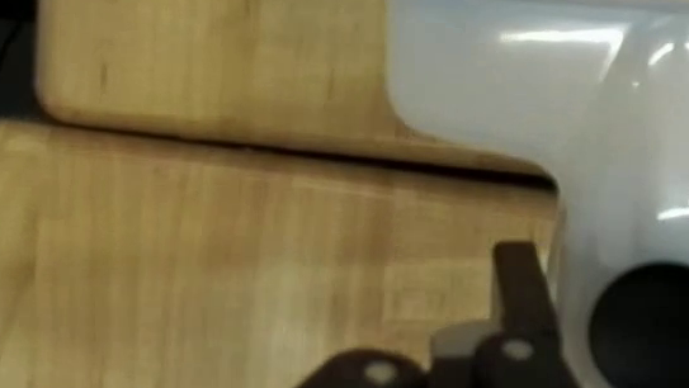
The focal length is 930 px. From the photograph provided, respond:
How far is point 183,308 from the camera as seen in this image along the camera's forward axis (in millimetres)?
223

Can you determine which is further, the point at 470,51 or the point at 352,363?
the point at 470,51

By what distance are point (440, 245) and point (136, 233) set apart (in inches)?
2.74

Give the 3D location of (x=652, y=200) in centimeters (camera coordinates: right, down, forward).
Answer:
(4.9, 0.1, 14.2)

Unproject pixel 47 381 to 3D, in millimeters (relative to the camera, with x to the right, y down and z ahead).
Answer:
(-68, 44, 227)

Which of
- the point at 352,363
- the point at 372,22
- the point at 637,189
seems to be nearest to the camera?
the point at 352,363

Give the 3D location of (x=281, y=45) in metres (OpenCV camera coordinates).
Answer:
(-0.014, -0.033, 0.213)

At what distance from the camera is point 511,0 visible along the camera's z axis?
0.479ft

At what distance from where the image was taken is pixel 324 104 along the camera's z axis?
0.702 ft

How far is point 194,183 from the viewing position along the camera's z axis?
0.717 feet

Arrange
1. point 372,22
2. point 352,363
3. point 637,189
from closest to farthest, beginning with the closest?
point 352,363
point 637,189
point 372,22

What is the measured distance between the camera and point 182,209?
0.22 meters

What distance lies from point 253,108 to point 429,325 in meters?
0.07

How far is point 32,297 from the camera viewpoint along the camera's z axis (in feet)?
0.74

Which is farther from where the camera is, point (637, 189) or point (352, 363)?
point (637, 189)

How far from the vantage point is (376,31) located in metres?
0.21

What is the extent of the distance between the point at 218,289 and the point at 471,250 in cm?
5.9

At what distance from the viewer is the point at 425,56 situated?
5.94 inches

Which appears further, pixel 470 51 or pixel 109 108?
pixel 109 108

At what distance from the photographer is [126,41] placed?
21.6cm

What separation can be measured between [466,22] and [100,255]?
11.4 cm

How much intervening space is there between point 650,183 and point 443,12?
43 millimetres
